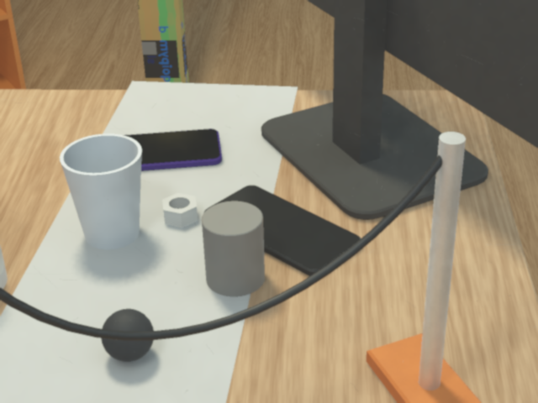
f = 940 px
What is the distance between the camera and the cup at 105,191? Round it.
Close to 84 cm.
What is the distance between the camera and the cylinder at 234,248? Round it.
Close to 79 cm.
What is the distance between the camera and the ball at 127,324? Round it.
Close to 73 cm.
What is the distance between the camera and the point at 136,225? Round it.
Close to 89 cm.
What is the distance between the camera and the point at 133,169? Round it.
Close to 84 cm.
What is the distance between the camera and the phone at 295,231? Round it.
Close to 88 cm.
